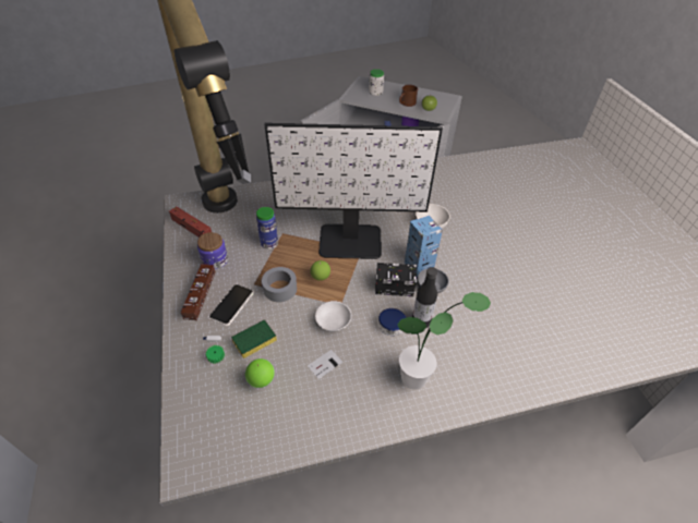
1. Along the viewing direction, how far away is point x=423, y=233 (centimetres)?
145 cm.
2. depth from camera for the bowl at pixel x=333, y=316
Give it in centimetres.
146 cm.
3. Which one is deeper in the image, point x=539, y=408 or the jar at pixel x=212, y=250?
The jar at pixel x=212, y=250.
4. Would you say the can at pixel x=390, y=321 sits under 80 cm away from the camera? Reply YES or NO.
NO.
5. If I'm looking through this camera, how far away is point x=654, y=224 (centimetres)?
178 cm.
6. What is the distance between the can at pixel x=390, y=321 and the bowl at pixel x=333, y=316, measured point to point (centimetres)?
18 cm.
